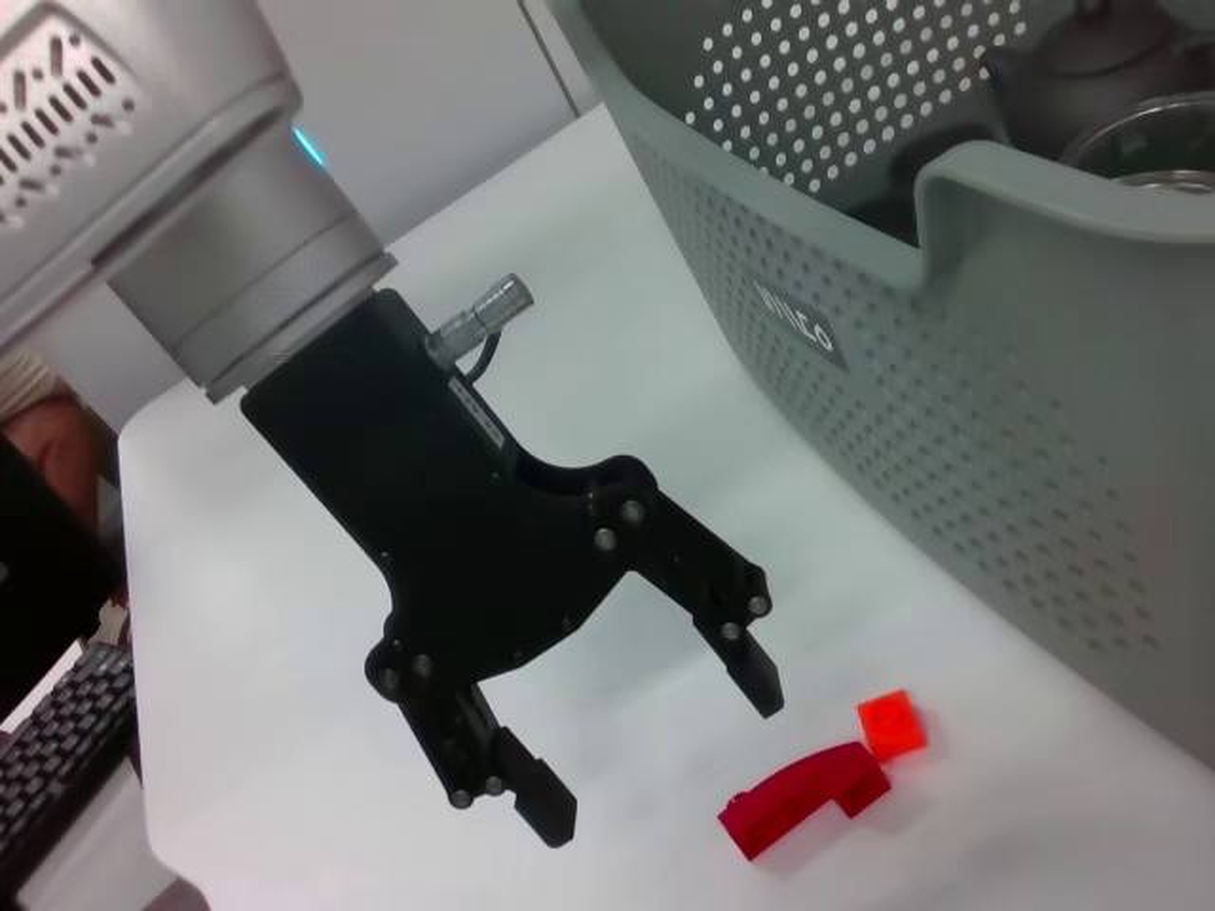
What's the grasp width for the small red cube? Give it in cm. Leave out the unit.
1.7
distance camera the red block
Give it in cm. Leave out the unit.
33.8
